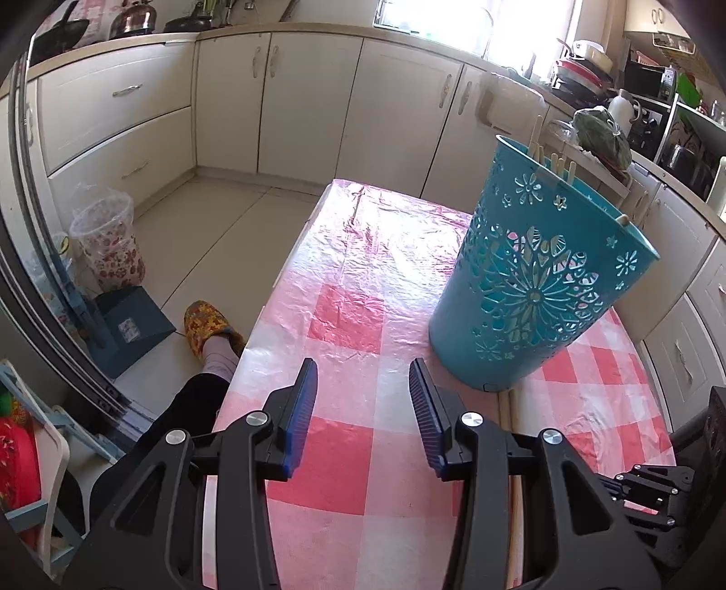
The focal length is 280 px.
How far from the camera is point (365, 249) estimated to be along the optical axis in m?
0.279

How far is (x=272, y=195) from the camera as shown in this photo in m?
1.152

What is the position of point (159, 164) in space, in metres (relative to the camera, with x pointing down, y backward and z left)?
(-0.562, -0.871, 0.868)

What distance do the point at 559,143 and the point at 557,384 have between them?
0.875 meters

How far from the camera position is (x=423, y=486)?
13.6 centimetres

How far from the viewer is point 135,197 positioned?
79.9 cm

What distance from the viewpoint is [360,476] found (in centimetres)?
13.5

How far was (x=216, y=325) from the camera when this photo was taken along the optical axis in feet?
1.814

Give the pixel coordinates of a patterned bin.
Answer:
[109,248]

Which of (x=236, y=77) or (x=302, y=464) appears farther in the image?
(x=236, y=77)

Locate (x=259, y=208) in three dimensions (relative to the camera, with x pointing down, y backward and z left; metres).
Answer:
(-0.362, -1.070, 0.421)

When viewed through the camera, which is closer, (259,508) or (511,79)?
(259,508)

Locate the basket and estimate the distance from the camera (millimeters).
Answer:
(540, 282), 120 millimeters

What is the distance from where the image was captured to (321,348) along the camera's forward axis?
0.191 m

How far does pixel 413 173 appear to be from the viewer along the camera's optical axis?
41.23 inches

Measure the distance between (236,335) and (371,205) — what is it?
0.420 metres

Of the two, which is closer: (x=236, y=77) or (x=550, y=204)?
(x=550, y=204)

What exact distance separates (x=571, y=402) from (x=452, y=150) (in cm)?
100.8

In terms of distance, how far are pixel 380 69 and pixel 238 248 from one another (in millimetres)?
828
